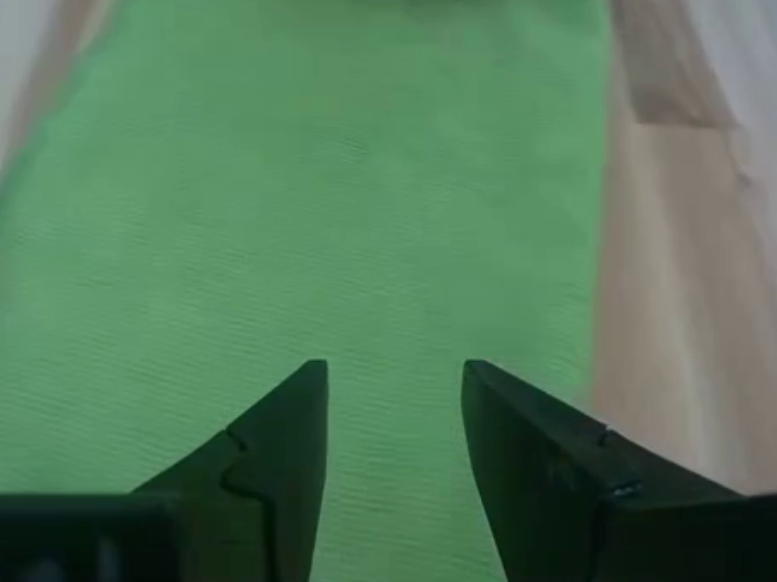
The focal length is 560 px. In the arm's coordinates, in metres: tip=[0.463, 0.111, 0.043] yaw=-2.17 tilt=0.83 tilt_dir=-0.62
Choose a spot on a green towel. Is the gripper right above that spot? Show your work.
Green towel: at (299, 189)
Where the gripper would land: (373, 435)
Offset right in the image ≈ -0.024 m
Offset up in the image ≈ 0.083 m
Image right, in the arm's axes = (cos(yaw), sin(yaw)) = (cos(-2.17), sin(-2.17)) = (-0.564, -0.826)
Image up, in the arm's axes = (-sin(yaw), cos(yaw)) = (0.826, -0.564)
Move = offset right × image right + offset up × image up = -0.024 × (-0.564, -0.826) + 0.083 × (0.826, -0.564) = (0.082, -0.027) m
Goal = tip + move = (0.463, 0.111) + (0.082, -0.027) = (0.545, 0.084) m
Distance to move = √(0.082² + (-0.027)²) = 0.086 m
Lined up (within 0.02 m)? 0.086 ≥ 0.02, so no
